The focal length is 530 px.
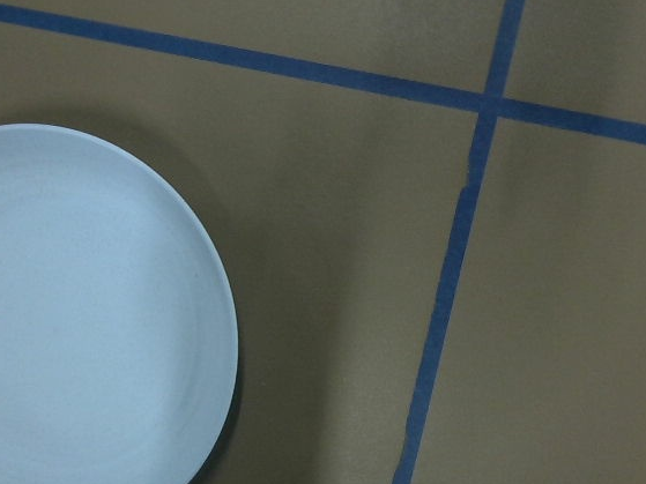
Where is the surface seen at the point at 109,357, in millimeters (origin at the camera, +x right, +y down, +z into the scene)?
(-122, 66, 304)

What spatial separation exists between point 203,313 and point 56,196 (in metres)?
0.106

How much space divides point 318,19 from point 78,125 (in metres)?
0.148

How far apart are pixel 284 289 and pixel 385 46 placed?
0.141 m

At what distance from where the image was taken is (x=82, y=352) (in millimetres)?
306

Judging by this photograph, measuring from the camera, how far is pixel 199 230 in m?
0.272

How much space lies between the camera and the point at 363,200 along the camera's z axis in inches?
11.40

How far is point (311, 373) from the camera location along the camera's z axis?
298 millimetres

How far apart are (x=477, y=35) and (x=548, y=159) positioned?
75mm

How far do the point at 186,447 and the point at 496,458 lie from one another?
169mm

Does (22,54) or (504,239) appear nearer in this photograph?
(504,239)

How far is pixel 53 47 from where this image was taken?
30.3cm

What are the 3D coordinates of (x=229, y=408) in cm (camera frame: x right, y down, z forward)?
(-4.9, 8.7, 27.9)

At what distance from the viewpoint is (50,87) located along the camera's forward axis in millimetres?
305

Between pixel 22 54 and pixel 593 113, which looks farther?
pixel 22 54

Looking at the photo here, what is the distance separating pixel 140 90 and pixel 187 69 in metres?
0.030

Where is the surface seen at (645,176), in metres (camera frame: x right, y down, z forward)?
(0.166, -0.034, 0.275)

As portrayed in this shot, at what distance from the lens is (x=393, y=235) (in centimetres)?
28.9

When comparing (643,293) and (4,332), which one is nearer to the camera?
(643,293)

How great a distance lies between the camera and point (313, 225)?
293 mm

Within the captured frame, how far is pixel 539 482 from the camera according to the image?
288 millimetres
